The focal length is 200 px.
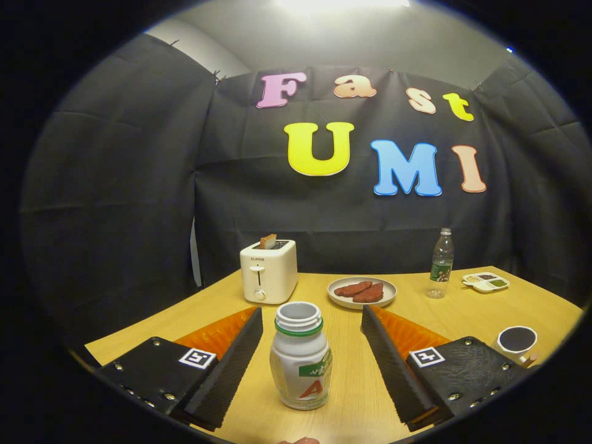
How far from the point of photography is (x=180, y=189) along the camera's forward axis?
31.68 inches

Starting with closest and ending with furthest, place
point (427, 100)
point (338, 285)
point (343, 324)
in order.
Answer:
point (343, 324)
point (338, 285)
point (427, 100)

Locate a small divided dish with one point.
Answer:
[485,282]

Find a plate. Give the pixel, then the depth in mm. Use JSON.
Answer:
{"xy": [362, 291], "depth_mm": 525}

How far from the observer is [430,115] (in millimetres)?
719

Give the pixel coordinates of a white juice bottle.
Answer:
[300, 357]

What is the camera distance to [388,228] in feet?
2.532

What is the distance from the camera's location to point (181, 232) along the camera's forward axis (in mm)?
804

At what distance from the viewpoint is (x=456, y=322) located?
27.6cm

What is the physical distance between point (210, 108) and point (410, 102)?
1142 mm

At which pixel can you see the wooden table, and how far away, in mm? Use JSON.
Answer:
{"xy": [470, 308], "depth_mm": 305}

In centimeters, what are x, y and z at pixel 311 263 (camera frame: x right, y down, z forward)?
(6.3, 20.3, 84.0)

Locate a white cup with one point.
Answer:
[516, 343]

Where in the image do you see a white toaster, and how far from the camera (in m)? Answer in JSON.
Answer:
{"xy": [269, 271], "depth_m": 0.453}

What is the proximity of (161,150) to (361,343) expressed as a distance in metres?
1.028

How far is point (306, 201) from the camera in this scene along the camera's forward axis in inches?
33.28

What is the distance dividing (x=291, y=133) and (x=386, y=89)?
0.633 m

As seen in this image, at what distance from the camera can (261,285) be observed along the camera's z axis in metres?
0.449

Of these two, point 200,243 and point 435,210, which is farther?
point 200,243

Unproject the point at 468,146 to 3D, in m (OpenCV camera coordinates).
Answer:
(0.905, -0.479, 0.670)

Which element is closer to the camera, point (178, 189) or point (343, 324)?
point (343, 324)

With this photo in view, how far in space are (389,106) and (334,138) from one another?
1.283ft

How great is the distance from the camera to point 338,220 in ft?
2.681
